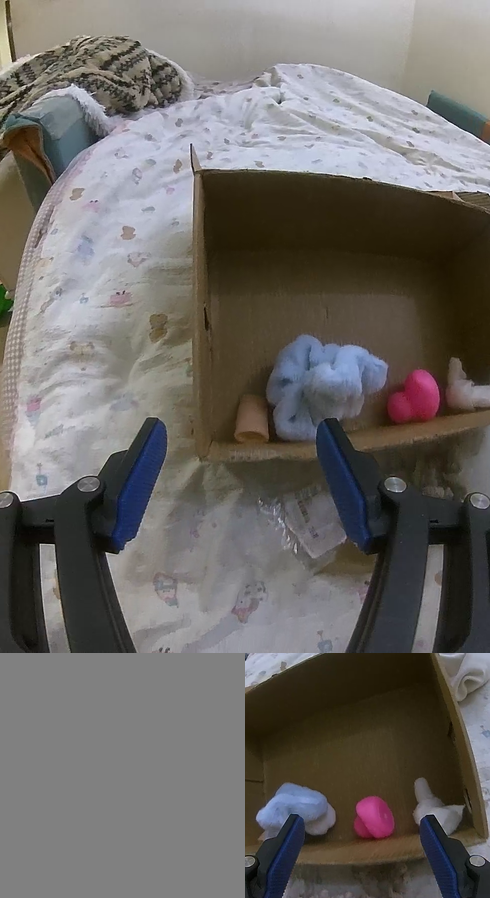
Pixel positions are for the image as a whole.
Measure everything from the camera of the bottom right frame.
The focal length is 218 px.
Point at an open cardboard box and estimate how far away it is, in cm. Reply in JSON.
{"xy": [467, 745], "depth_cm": 13.1}
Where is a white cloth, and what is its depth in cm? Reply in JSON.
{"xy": [466, 667], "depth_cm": 22.7}
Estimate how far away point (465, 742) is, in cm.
13.2
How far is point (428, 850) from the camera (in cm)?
9.6
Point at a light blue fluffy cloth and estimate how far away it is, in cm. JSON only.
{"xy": [298, 808], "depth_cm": 21.1}
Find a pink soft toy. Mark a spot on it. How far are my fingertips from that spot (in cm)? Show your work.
Where the fingertips would meet: pixel (365, 823), depth: about 12.9 cm
Pink soft toy: pixel (374, 817), depth: about 20.3 cm
Forward = object depth - fingertip depth = 20.3 - 12.9 = 7.4 cm
Right of the fingertips: about 0.9 cm
Down from the fingertips: about 1.5 cm
Straight-line distance = sqrt(forward^2 + right^2 + down^2) = sqrt(7.4^2 + 0.9^2 + 1.5^2) = 7.6 cm
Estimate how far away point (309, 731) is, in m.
0.297
